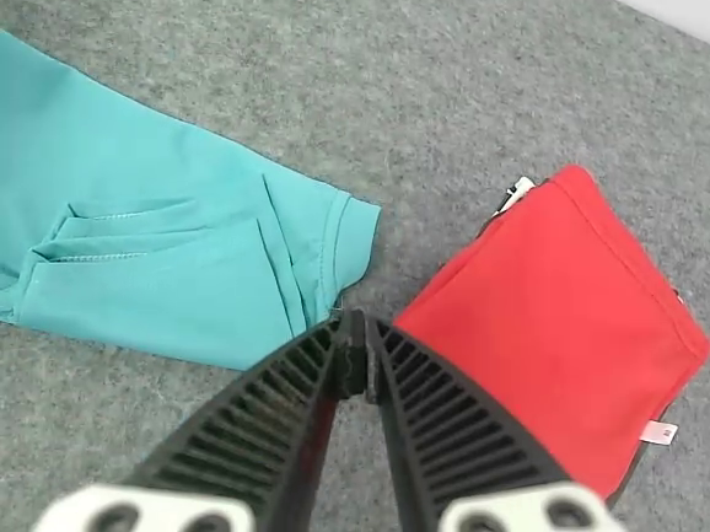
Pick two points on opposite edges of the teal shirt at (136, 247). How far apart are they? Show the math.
True span ~ 13.5 cm
Edges: (94, 339), (194, 125)
Apparent span = sqrt((194 - 94)**2 + (339 - 125)**2) = 236 px
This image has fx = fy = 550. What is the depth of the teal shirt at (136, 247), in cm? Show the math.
Depth = focal length * true span / apparent span = 550 * 13.5 / 236 = 31.5 cm
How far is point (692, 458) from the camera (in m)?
0.393
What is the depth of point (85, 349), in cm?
28.2
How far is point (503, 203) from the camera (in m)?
0.406
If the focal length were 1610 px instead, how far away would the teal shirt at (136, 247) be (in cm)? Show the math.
Depth = focal length * true span / apparent span = 1610 * 13.5 / 236 = 92.1 cm
